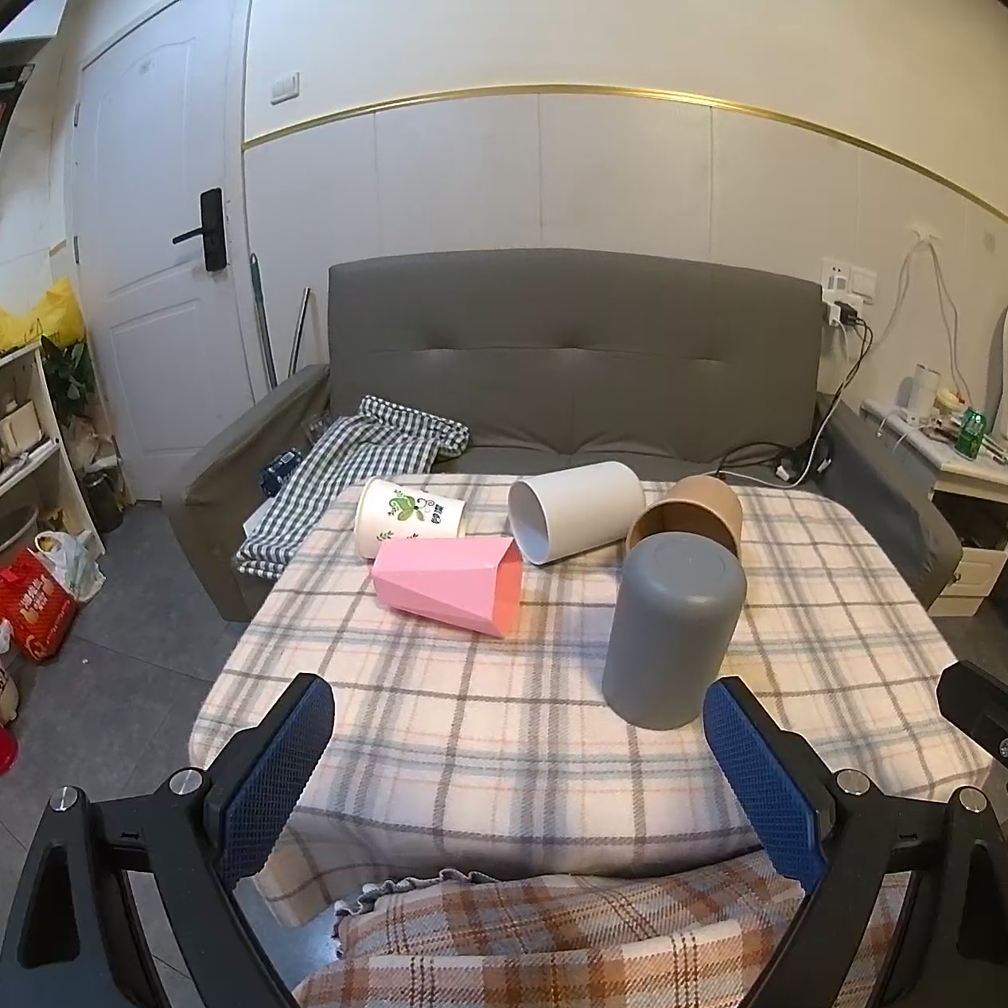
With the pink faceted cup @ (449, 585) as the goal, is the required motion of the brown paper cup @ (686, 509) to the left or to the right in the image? left
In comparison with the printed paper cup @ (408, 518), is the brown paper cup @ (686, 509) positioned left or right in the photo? right
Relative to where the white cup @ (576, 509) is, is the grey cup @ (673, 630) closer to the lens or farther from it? closer
